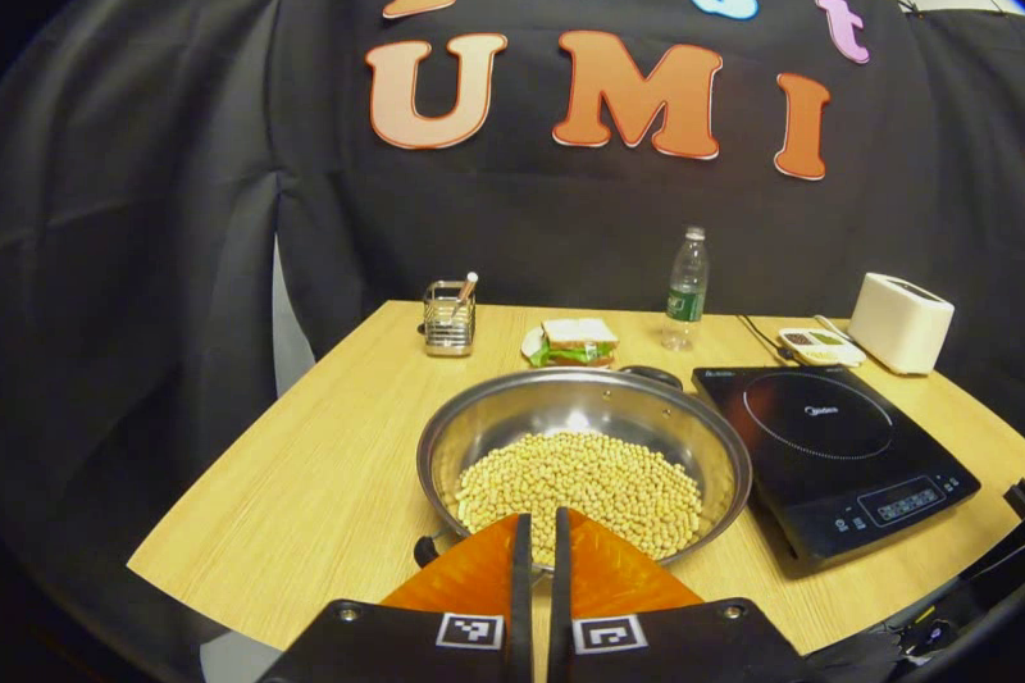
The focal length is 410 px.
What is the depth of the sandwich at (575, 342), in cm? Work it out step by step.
True span ≈ 11.4 cm
Edge pixels: (538, 342), (616, 342)
Span in the image = 616 - 538 = 78 px
Depth = focal length × true span / span in the image = 410 × 11.4 / 78 = 59.9 cm
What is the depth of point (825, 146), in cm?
66.2
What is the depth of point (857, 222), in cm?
71.8
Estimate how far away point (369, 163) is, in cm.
81.9
